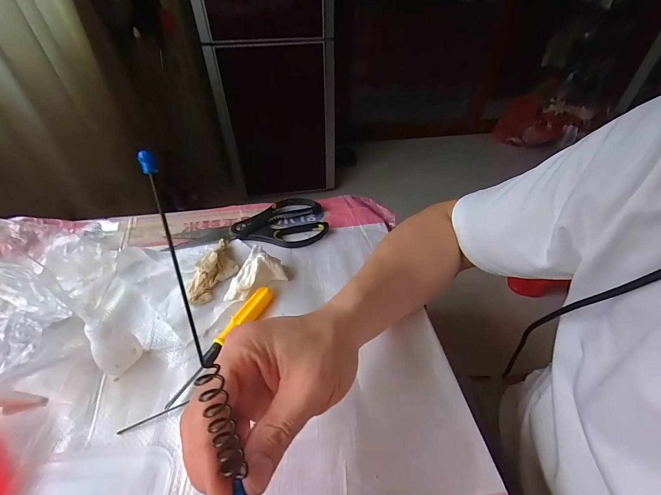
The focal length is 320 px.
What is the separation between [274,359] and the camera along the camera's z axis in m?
0.188

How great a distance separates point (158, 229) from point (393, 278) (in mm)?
354

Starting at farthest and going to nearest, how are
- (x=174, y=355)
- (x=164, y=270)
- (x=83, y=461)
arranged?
1. (x=164, y=270)
2. (x=174, y=355)
3. (x=83, y=461)

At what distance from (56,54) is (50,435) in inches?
43.75

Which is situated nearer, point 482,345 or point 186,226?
point 186,226

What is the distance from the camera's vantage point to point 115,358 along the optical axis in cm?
29.6

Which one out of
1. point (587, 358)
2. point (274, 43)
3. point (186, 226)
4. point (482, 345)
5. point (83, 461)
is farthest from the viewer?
point (274, 43)

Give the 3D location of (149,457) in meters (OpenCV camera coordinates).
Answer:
(-0.143, 0.167, 0.251)

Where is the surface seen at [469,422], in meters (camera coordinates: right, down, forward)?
(0.119, 0.150, 0.272)

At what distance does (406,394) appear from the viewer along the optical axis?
0.289 m

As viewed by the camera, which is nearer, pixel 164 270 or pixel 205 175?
pixel 164 270

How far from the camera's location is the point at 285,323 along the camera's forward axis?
20.4cm

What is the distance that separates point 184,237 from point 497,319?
27.69 inches

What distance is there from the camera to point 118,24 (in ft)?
4.006

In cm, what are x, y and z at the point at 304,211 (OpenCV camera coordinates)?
(-4.0, -5.5, 48.2)

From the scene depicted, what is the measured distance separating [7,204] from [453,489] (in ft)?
3.747

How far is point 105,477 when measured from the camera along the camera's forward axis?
24.1 centimetres

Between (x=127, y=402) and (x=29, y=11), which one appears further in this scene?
(x=29, y=11)

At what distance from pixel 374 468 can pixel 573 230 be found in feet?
0.795

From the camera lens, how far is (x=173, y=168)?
1.664 m

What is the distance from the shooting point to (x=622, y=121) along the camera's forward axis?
0.239 m

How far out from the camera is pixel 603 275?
0.790ft

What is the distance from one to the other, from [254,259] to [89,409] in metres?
0.201
